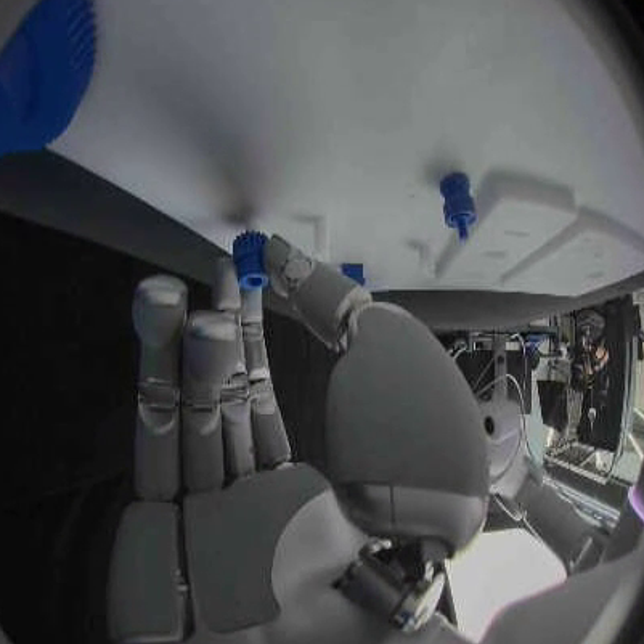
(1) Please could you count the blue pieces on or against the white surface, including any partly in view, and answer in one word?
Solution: Four
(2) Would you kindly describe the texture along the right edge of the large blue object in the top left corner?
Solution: Its edge is lined with small, evenly spaced ridges or teeth.
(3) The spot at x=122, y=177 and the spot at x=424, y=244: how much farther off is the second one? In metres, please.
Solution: approx. 0.080 m
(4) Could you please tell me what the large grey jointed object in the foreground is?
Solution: A robotic hand
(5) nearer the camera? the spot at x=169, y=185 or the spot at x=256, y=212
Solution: the spot at x=169, y=185
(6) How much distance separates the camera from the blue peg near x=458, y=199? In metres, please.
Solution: approx. 0.080 m
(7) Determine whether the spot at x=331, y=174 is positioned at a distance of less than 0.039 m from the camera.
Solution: no
